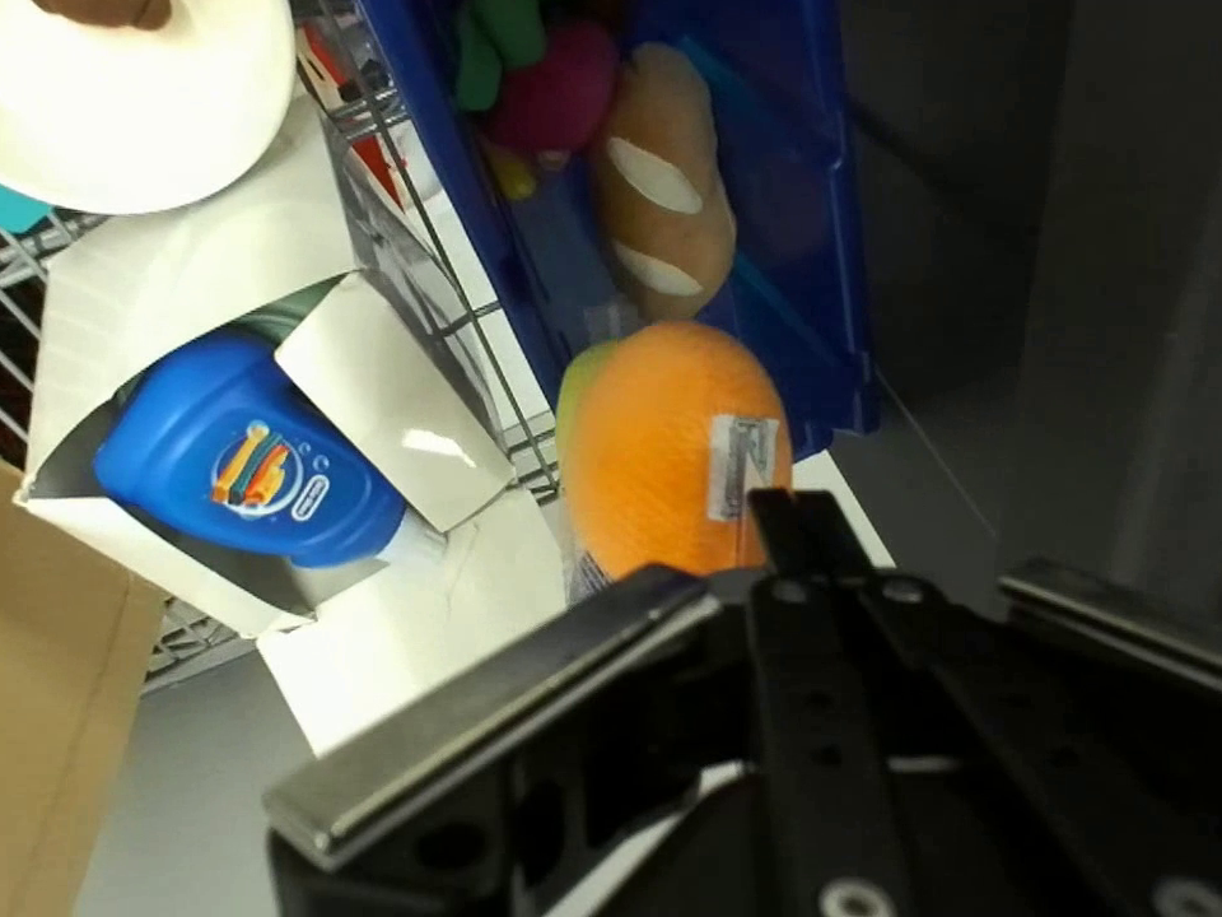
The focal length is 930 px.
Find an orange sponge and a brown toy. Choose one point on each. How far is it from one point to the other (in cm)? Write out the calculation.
Orange sponge: at (674, 498), depth: about 18.5 cm
Brown toy: at (657, 182), depth: about 39.2 cm
Gap across the image: about 12.4 cm
Depth gap = 39.2 - 18.5 = 20.7 cm
Distance = sqrt(gap across the image^2 + depth gap^2) = sqrt(12.4^2 + 20.7^2) = 24.1 cm
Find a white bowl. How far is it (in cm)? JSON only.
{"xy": [113, 119], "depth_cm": 33.6}
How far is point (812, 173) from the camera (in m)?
0.343
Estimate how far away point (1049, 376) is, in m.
0.245
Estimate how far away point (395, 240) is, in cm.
38.2
